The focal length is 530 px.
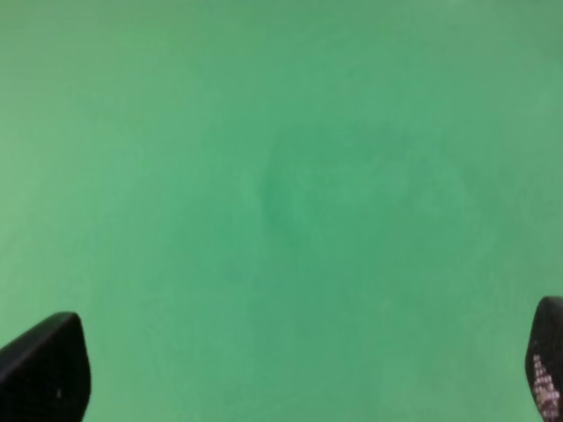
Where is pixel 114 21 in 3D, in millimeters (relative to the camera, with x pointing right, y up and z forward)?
(-164, 184, 533)

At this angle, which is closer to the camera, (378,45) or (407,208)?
(407,208)

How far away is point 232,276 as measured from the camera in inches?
15.06

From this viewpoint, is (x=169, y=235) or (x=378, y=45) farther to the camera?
(x=378, y=45)

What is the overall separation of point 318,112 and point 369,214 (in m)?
0.109

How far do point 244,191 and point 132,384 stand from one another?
0.528 ft

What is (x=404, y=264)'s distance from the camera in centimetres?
38.0

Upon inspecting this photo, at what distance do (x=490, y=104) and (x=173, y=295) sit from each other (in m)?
0.301

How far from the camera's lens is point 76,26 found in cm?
53.2

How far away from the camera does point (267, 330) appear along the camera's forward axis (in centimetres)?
36.0

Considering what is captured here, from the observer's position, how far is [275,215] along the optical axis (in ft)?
1.334

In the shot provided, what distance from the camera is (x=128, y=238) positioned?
1.325 feet

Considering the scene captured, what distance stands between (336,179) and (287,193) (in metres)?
0.041

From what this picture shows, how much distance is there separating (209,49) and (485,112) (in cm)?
25.3

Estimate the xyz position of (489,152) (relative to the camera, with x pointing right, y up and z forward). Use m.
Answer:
(0.165, 0.044, 0.426)

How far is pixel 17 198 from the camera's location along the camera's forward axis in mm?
429

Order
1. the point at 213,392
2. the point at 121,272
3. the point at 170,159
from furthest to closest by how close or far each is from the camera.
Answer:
the point at 170,159, the point at 121,272, the point at 213,392

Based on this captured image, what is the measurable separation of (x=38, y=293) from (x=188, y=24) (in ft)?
0.954

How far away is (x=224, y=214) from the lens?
16.14 inches

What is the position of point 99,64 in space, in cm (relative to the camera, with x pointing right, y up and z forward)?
(-16.8, 13.4, 50.3)

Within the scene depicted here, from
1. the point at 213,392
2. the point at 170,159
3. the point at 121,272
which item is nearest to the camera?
the point at 213,392

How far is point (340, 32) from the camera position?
507 millimetres

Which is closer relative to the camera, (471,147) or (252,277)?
(252,277)
